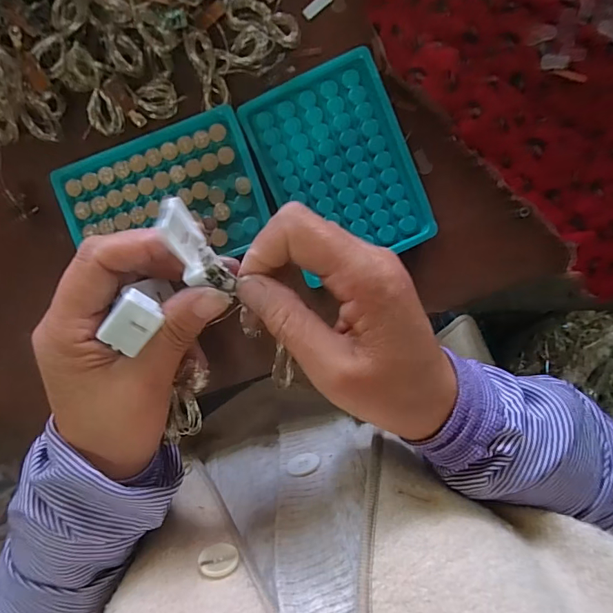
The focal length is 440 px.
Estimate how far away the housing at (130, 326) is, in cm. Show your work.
Edge pixels: (150, 293), (112, 350)
Physical size ≈ 3.1 cm
Size in the image = sqrt((150 - 112)^2 + (350 - 293)^2) = 69 px
Depth = focal length * physical size / size in the image = 440 * 3.1 / 69 = 19.8 cm
